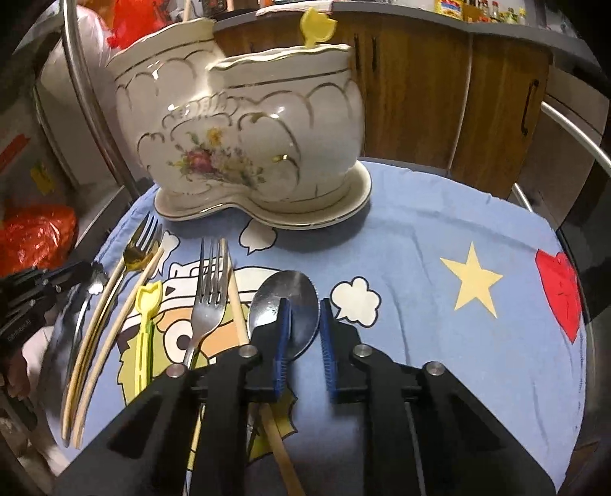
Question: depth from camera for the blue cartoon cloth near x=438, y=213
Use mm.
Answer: Looks like 157 mm.

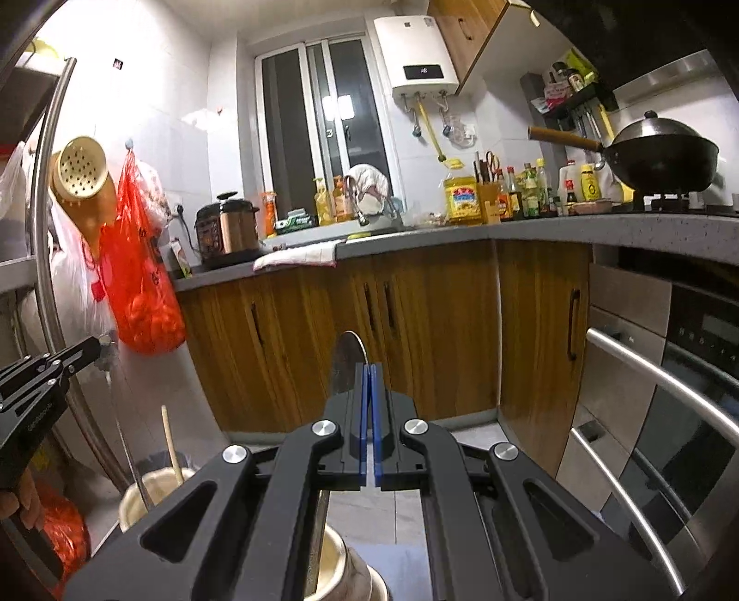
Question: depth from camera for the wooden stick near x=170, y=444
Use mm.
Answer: Looks like 157 mm.

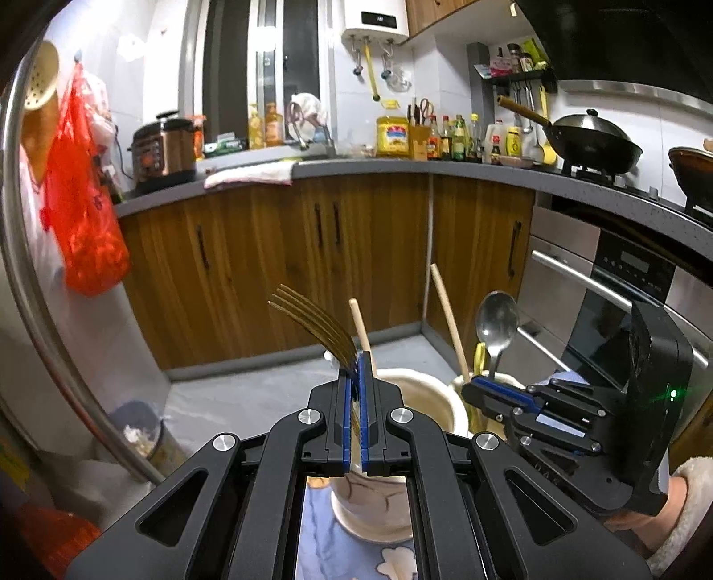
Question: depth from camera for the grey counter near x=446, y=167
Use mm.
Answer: Looks like 807 mm.

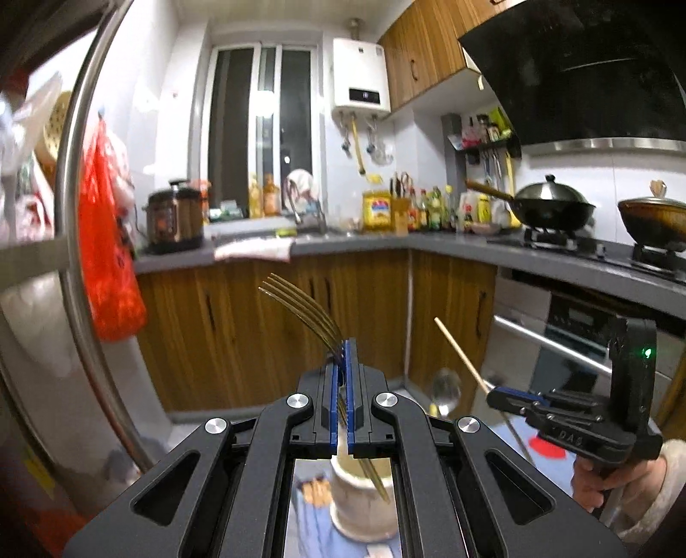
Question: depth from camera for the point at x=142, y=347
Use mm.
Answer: Looks like 836 mm.

